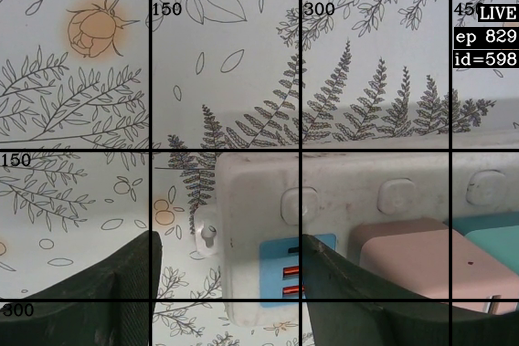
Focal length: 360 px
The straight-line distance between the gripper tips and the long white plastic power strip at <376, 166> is 6.6 cm.
